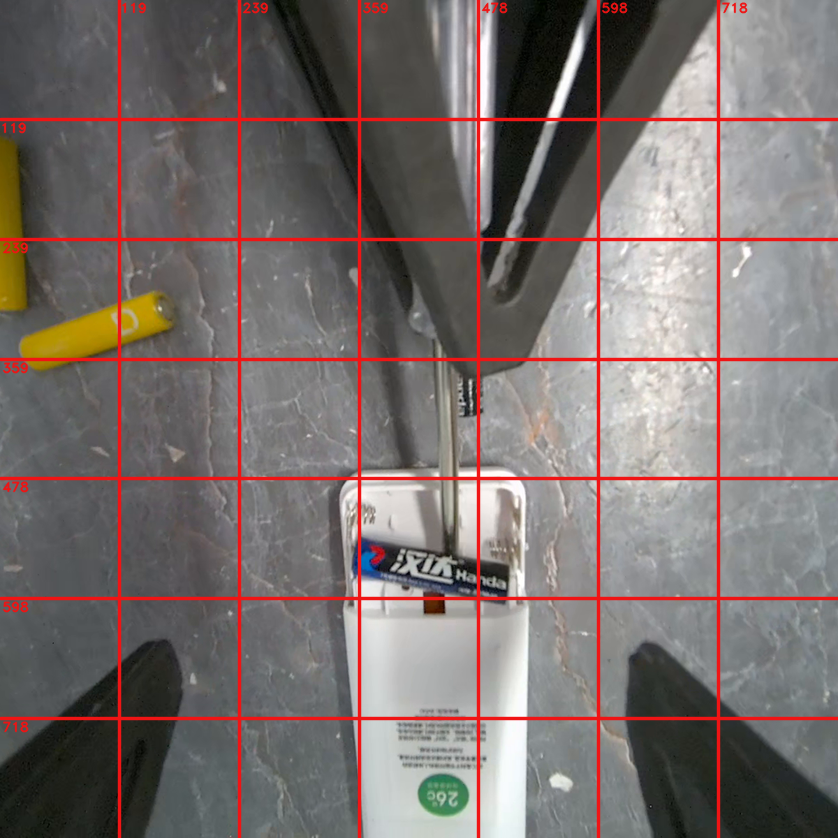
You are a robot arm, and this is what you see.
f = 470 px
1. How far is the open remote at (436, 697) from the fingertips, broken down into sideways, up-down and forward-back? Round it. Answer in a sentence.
The hand-frame displacement from the fingertips to the open remote at (436, 697) is 1 centimetre right, 5 centimetres down and 3 centimetres forward.
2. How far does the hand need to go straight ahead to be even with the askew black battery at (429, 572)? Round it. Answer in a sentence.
The axial distance from the jaws to the askew black battery at (429, 572) is 3 centimetres.
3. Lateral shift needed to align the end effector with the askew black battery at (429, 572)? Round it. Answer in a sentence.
The lateral offset of the askew black battery at (429, 572) from the gripper fingertips is 1 centimetre right.
